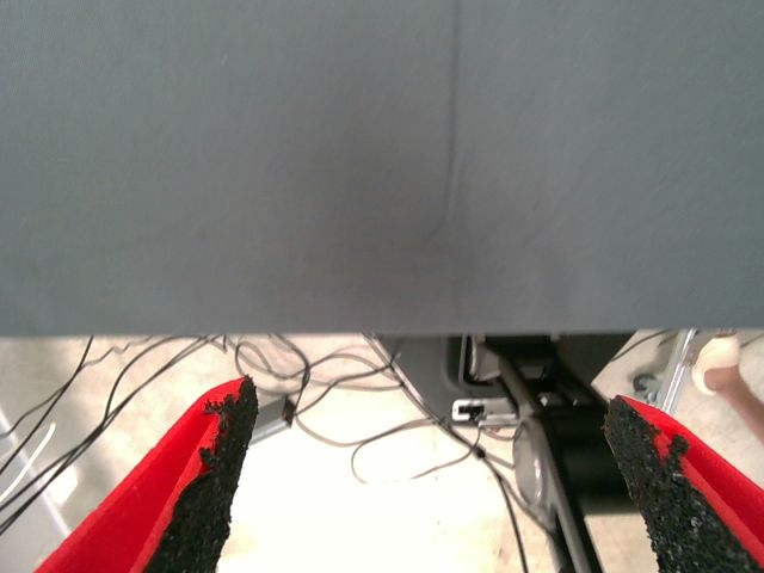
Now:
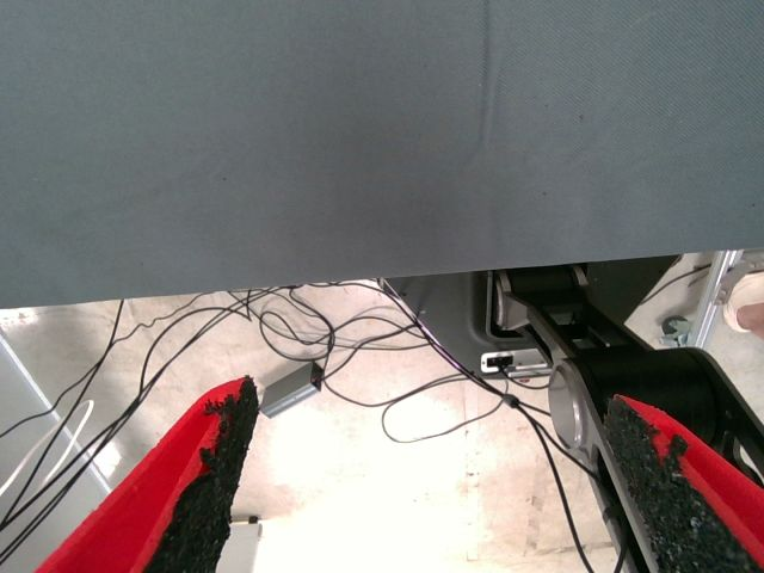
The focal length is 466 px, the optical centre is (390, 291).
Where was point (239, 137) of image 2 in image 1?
[221, 200]
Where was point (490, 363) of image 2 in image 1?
[461, 410]
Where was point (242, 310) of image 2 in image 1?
[219, 340]
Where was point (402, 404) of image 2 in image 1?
[373, 445]
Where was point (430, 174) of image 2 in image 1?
[396, 245]
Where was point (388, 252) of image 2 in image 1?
[354, 312]
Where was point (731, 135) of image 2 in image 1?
[669, 230]
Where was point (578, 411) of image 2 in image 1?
[539, 468]
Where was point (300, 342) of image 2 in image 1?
[274, 376]
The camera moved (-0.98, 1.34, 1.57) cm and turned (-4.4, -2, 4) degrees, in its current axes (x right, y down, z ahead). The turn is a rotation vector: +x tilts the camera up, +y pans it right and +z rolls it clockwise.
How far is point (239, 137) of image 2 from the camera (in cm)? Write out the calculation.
Same point in image 1: (221, 200)
Lens distortion: small
With the camera's turn undone = (221, 200) rotated by (4.4, 2, -4) degrees = (229, 175)
Disparity in y = 175 - 137 = 38 px
Pixels from centre = 175 - 291 = -116 px
Depth = (focal length * move down - pixels from centre * move ahead) / disparity = (466 * 1.34 - (-116) * 1.57) / 38 = (624.44 - (-182.12)) / 38 = 806.56 / 38 = 21.2 cm
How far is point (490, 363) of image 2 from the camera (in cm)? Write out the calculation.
Same point in image 1: (461, 410)
Lens distortion: small
With the camera's turn undone = (461, 410) rotated by (4.4, 2, -4) degrees = (483, 367)
Disparity in x = 483 - 490 = -7 px, too small to triangulate
Estimated depth ≈ 104.9 cm
